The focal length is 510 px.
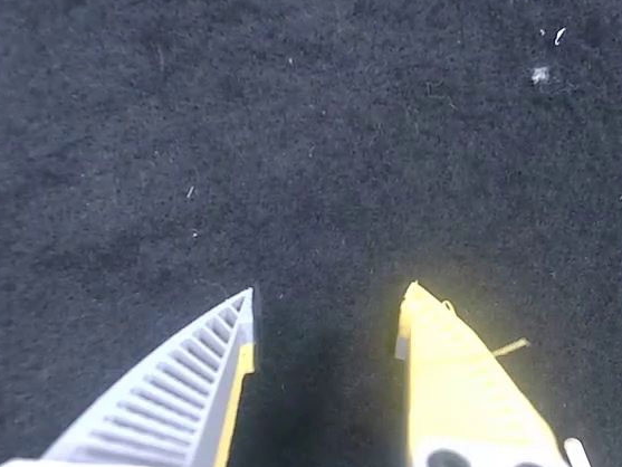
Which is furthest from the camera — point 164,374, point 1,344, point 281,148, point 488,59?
point 488,59

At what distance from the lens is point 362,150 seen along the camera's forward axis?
0.505 ft

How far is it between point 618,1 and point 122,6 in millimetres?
174

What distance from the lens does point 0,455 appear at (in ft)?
0.401

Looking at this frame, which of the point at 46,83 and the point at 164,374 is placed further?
the point at 46,83

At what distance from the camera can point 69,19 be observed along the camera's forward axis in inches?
5.13

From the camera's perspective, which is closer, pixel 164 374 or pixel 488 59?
pixel 164 374

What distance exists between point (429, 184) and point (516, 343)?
61 mm

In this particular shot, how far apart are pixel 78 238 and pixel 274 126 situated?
6.0cm

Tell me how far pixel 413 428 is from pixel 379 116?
0.324 ft

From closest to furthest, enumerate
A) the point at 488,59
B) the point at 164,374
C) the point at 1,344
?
the point at 164,374 < the point at 1,344 < the point at 488,59

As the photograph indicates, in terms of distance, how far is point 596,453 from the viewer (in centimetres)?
17.6

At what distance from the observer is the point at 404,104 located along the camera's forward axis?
15.9cm

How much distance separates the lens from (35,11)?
128mm

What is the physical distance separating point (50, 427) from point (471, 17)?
0.172 m

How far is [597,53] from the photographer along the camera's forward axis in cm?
18.4

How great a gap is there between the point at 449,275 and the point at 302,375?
0.057m

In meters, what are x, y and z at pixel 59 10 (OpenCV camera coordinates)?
(-0.064, -0.057, 0.130)

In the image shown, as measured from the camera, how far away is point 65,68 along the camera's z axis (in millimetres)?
130

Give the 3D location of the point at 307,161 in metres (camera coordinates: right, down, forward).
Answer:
(-0.001, -0.021, 0.148)

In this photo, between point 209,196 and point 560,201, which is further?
point 560,201

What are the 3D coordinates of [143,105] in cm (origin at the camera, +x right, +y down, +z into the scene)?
(-4.4, -3.4, 13.5)

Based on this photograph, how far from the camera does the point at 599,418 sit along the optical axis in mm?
177
